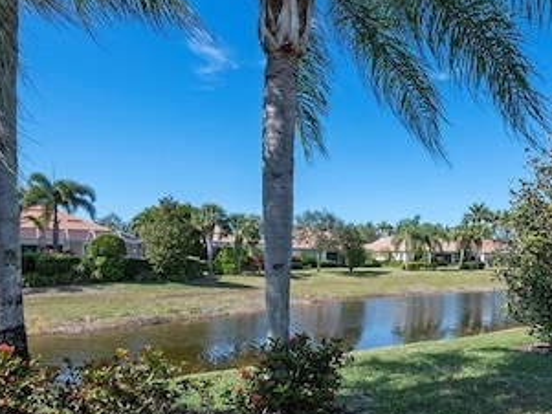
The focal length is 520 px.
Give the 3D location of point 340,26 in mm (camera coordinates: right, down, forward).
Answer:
(854, -2259, 6702)

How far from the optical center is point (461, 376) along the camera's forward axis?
19.4 ft

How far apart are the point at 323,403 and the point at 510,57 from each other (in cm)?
404

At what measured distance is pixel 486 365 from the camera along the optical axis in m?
6.44

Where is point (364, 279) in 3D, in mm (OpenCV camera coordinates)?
(6262, 5097, 35447)

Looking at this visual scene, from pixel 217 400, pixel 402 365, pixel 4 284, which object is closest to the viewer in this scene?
pixel 4 284

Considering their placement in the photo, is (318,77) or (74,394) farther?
(318,77)

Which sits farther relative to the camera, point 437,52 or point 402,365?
point 402,365

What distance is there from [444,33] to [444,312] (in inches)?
717

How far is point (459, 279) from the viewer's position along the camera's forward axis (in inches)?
1495

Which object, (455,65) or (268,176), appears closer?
(268,176)

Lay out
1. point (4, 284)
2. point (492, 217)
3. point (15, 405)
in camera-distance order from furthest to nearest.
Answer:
1. point (492, 217)
2. point (4, 284)
3. point (15, 405)

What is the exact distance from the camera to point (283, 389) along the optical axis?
3.59 meters

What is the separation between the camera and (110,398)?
11.8 ft

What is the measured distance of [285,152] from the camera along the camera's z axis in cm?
460

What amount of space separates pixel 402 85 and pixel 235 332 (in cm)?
1183

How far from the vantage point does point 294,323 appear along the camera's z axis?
19.0m

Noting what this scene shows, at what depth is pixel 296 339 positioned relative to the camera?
3993 millimetres

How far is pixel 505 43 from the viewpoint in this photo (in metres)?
5.32

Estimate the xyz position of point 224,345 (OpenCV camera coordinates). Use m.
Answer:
(-1.33, 3.84, 14.39)

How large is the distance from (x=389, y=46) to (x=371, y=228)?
72.0m

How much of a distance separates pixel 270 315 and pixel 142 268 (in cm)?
2611

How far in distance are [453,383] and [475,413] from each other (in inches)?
42.1
